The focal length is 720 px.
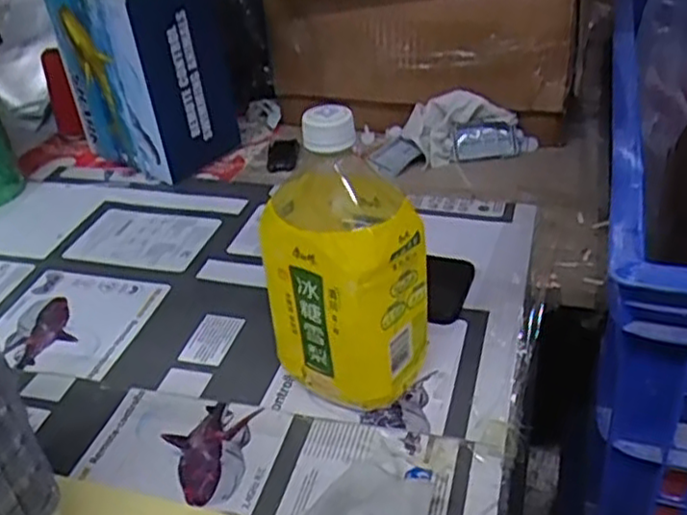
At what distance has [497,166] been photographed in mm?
763

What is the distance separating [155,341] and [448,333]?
234mm

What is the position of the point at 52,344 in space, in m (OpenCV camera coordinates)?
(-0.236, 0.071, 0.585)

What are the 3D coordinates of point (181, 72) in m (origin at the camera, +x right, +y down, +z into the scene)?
(-0.170, -0.194, 0.757)

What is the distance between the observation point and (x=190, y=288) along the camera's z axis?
2.092 ft

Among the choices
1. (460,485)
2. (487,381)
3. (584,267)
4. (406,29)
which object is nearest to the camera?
(460,485)

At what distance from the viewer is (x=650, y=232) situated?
3.270ft

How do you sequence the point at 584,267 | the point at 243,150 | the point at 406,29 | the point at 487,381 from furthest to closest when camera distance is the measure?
1. the point at 243,150
2. the point at 406,29
3. the point at 584,267
4. the point at 487,381

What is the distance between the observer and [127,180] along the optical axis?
2.659 feet

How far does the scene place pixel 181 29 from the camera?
739 millimetres

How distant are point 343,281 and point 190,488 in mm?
168

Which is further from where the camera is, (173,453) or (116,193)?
(116,193)

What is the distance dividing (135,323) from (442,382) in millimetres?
259

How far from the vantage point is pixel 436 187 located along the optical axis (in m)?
0.770

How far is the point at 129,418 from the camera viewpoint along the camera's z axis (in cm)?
51.5

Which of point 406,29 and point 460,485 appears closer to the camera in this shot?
point 460,485

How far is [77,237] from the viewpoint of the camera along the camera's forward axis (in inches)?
27.93

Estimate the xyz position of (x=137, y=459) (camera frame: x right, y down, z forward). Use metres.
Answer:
(-0.137, 0.134, 0.478)

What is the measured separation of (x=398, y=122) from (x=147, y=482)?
1.697 ft

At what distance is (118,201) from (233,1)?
28.6 centimetres

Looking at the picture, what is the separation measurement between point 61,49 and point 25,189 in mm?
162

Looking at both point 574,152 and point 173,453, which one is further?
point 574,152

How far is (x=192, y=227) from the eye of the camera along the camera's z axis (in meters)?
0.709
